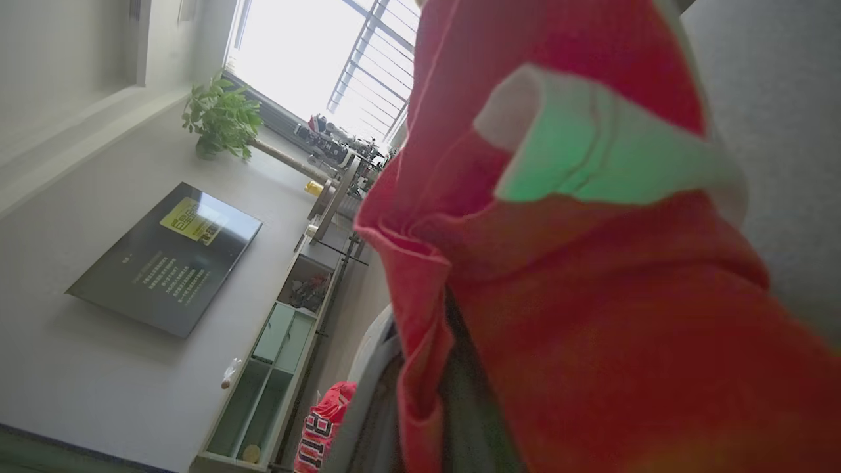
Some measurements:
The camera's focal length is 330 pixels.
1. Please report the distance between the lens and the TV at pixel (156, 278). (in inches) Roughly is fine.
81 inches
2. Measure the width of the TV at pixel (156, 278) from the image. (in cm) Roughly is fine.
73 centimetres
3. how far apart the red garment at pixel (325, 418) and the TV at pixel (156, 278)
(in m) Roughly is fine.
2.29 metres
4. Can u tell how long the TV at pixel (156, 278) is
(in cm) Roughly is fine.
105 centimetres
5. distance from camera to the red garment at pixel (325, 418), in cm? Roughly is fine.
42 centimetres
